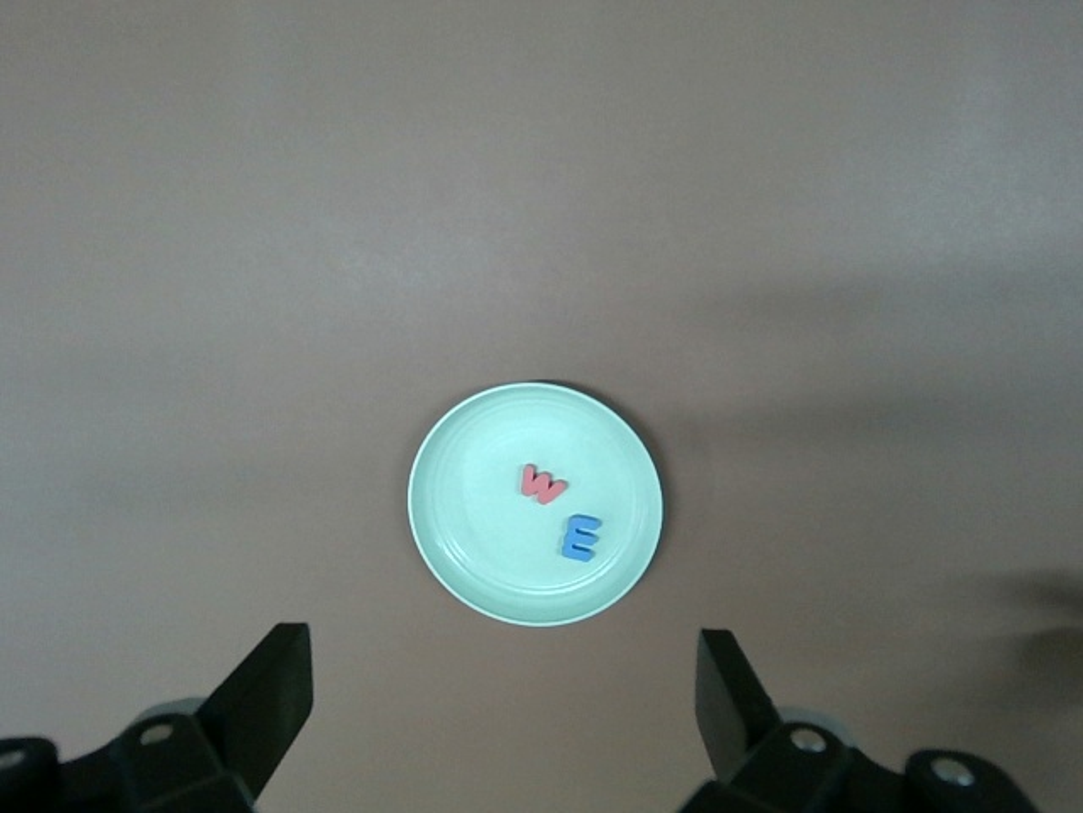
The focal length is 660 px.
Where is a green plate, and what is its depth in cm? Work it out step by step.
Pixel: (486, 537)
Edge pixels: (446, 415), (624, 593)
Size in pixels = √((624 − 446)² + (593 − 415)²) = 252 px
Real size ≈ 19.9 cm
Distance from the camera = focal length × real size / size in pixels = 660 × 19.9 / 252 = 52.1 cm
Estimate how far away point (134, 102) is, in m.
0.509
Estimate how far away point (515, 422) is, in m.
0.520
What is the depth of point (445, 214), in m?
0.500
